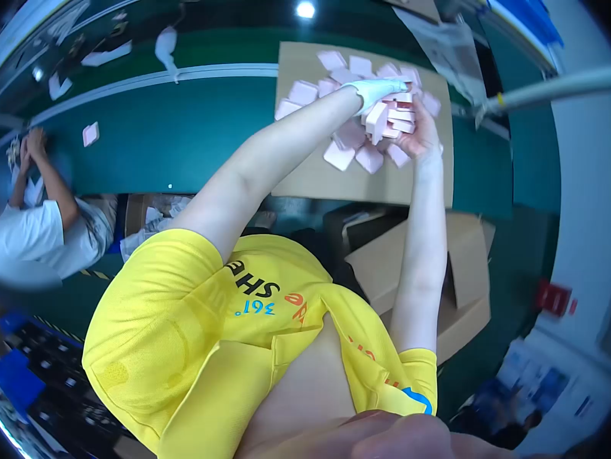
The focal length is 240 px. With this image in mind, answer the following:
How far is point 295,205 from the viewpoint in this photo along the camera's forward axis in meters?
1.286

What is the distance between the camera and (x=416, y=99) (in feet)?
1.082

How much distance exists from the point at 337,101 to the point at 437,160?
0.189 metres

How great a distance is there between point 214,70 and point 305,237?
667 millimetres

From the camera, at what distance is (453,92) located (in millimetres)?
564

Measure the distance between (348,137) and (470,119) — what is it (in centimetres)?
45.0

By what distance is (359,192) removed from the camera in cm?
55.0

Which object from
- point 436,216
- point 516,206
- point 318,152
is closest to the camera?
point 436,216

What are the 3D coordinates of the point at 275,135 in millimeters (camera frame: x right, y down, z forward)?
(-36, -112, 264)

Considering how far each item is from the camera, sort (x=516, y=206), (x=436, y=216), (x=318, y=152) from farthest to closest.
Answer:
(x=516, y=206), (x=318, y=152), (x=436, y=216)

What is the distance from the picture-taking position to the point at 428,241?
0.321 meters

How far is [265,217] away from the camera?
1.244 metres

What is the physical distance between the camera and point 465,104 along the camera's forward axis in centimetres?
56.4

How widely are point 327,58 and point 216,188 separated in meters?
0.479

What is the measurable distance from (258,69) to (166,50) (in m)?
0.272

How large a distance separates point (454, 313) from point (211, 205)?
3.161 feet

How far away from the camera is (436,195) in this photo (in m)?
0.331

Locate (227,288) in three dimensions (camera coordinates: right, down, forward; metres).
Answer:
(-0.068, 0.051, 0.194)

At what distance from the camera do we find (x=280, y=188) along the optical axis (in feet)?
1.721

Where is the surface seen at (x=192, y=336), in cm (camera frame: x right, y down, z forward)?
(-7.6, 7.3, 13.5)

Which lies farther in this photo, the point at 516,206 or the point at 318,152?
the point at 516,206
